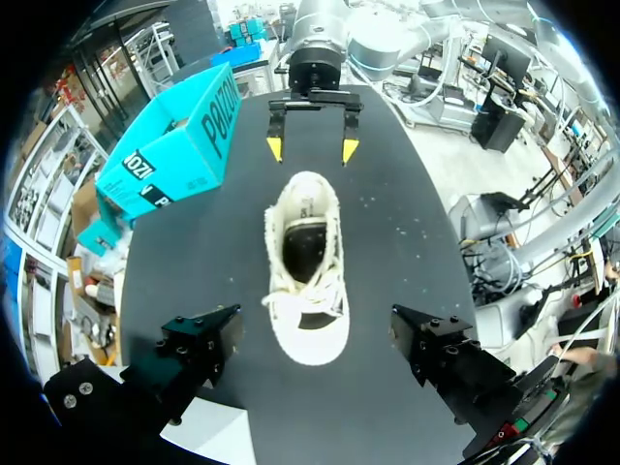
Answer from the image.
<question>Any idea how wide the shoe seen at x=306, y=302 is?
A: 73 mm B: 50 mm C: 34 mm</question>
<answer>A</answer>
<question>From this vantage point, how far off is the shoe seen at x=306, y=302?
A: 44 mm B: 73 mm C: 195 mm D: 119 mm</question>
<answer>C</answer>
